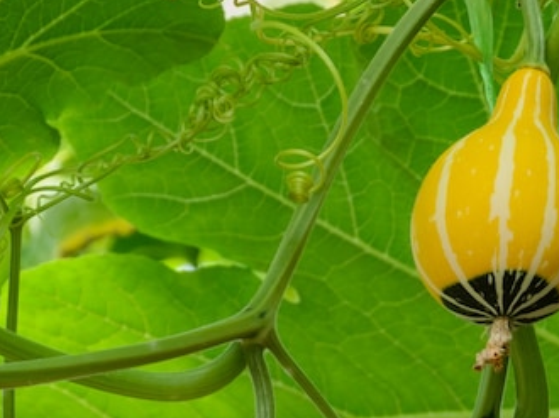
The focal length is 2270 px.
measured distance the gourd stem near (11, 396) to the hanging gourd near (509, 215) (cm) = 26.0
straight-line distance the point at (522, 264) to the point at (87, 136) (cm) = 52.1
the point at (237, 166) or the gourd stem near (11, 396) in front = gourd stem near (11, 396)
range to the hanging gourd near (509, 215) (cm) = 76.9
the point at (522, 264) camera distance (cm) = 77.0
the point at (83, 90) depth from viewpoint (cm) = 112.2
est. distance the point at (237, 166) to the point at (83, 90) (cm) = 20.0
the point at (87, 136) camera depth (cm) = 123.2
